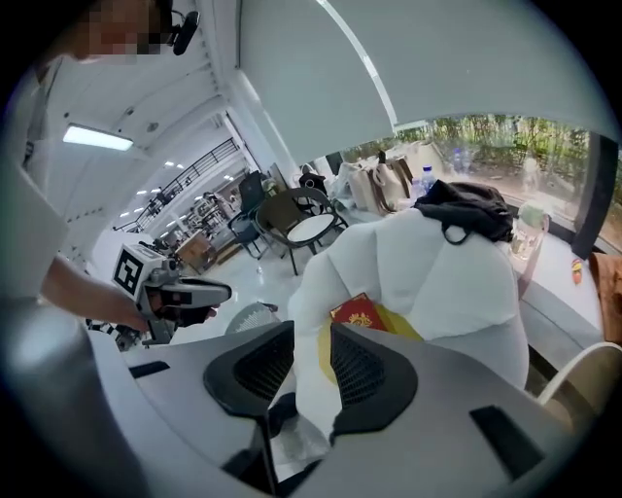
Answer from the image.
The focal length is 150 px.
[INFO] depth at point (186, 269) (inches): 104.8
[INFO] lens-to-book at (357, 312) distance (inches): 20.5
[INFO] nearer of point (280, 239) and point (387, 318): point (387, 318)
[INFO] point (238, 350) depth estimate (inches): 2.5
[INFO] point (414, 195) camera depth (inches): 19.2
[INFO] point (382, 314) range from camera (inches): 20.4
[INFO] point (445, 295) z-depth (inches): 11.3
